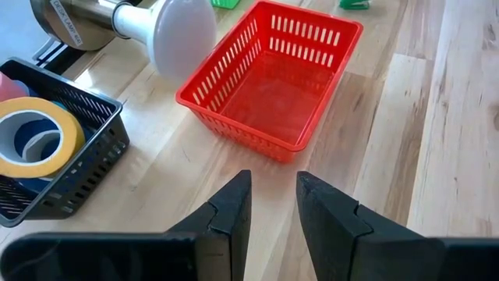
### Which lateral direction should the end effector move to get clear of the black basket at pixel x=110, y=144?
right

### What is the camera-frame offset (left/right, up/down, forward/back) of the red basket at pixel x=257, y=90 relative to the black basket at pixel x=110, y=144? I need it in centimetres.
right 13.2 cm; up 5.8 cm; forward 5.7 cm

